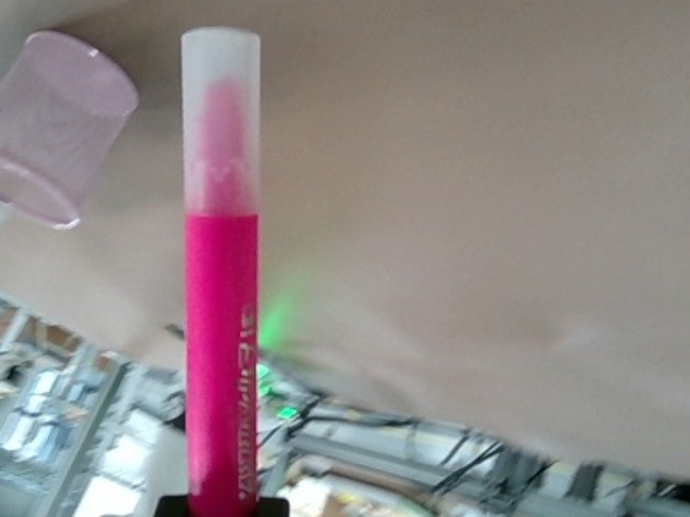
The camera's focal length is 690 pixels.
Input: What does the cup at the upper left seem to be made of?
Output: It seems to be made of thin metal mesh.
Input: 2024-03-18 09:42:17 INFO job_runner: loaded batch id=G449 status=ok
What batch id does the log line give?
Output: The batch id in the log line is G449.
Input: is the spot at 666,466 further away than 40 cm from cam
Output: Yes.
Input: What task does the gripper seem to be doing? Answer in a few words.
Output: Holding a marker
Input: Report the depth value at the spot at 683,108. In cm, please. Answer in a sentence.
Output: The camera is 30.4 cm from the spot at 683,108.
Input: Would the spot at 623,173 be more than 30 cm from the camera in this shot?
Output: Yes.
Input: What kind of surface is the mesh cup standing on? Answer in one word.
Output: Table
